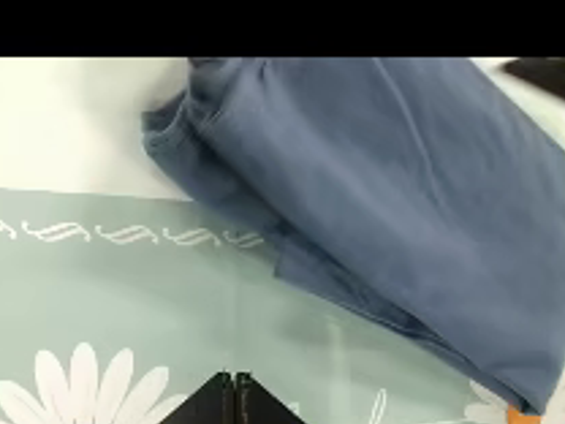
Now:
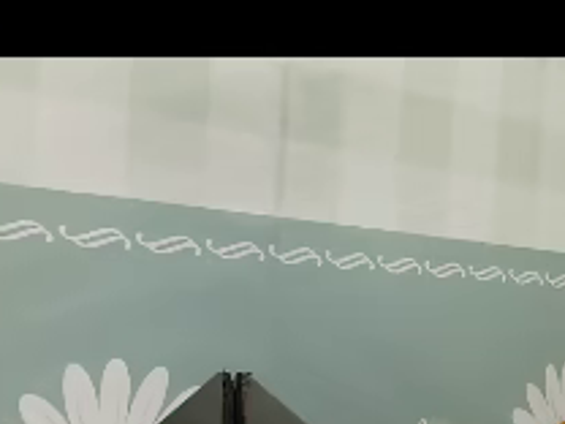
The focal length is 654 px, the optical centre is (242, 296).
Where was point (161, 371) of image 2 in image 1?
[126, 352]
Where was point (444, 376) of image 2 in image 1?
[400, 347]
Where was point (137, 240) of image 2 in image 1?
[96, 232]
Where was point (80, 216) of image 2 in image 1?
[41, 212]
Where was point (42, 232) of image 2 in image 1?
[5, 229]
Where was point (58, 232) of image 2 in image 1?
[20, 228]
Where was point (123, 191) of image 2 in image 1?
[80, 187]
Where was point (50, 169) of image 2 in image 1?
[10, 171]
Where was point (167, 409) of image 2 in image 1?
[134, 388]
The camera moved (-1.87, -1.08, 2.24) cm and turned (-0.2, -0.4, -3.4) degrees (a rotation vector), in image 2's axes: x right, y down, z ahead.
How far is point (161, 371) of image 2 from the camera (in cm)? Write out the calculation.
Match in image 1: (126, 352)
Lens distortion: small
Corrected for the turn = (126, 352) rotated by (0.2, 0.4, 3.4) degrees = (128, 343)
Shift in x = 128 - 161 = -33 px
Pixels from centre = 128 - 242 = -114 px
Depth = (focal length * move right - pixels from centre * move ahead) / shift = (654 * (-1.87) - (-114) * 2.24) / (-33) = (-1222.98 - (-255.36)) / (-33) = -967.62 / (-33) = 29.3 cm
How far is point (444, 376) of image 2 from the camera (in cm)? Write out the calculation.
Match in image 1: (400, 347)
Lens distortion: small
Corrected for the turn = (400, 347) rotated by (0.2, 0.4, 3.4) degrees = (402, 354)
Shift in x = 402 - 444 = -42 px
Pixels from centre = 402 - 242 = 160 px
Depth = (focal length * move right - pixels from centre * move ahead) / shift = (654 * (-1.87) - 160 * 2.24) / (-42) = (-1222.98 - 358.4) / (-42) = -1581.38 / (-42) = 37.7 cm
